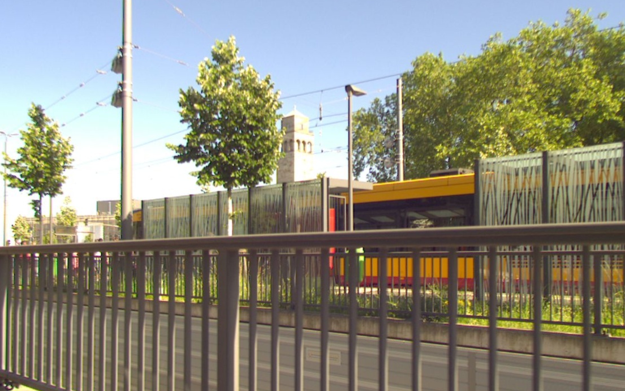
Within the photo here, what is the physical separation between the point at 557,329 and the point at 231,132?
8.12 m

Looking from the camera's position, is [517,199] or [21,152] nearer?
[517,199]

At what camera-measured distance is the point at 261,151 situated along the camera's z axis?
12881 millimetres

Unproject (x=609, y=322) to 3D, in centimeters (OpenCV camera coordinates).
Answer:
(377, 157, 717)

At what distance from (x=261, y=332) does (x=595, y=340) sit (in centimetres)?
550

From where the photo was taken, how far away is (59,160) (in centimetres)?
1986

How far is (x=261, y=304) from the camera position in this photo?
1098 cm

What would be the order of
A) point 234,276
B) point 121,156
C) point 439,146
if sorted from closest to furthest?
1. point 234,276
2. point 121,156
3. point 439,146

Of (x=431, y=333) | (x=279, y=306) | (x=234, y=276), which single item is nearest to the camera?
(x=431, y=333)

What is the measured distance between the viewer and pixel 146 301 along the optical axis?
487 inches

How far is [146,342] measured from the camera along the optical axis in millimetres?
12197

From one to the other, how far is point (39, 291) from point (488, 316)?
6.77 metres

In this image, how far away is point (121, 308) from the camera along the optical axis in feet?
42.4

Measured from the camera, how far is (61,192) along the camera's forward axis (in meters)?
19.3

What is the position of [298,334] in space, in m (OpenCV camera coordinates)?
(-0.23, 2.27, 9.35)

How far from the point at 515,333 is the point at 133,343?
8716mm

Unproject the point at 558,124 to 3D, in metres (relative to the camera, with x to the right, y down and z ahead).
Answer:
(15.40, -4.25, 36.30)

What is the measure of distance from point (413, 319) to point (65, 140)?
53.0ft

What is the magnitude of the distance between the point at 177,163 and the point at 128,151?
3.88 m

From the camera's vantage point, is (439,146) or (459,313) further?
(439,146)

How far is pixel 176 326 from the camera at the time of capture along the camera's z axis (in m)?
11.6

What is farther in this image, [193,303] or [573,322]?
[193,303]

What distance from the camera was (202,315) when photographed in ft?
36.4
